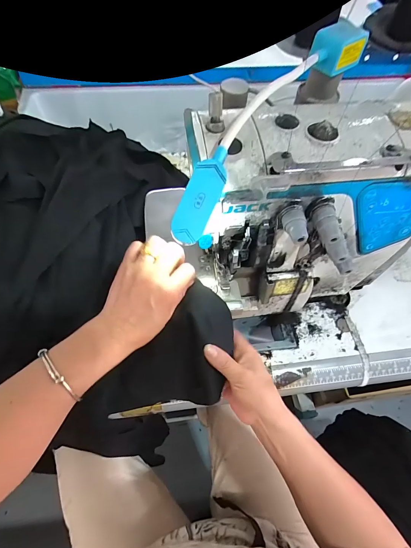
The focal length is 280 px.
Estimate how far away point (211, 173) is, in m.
0.26
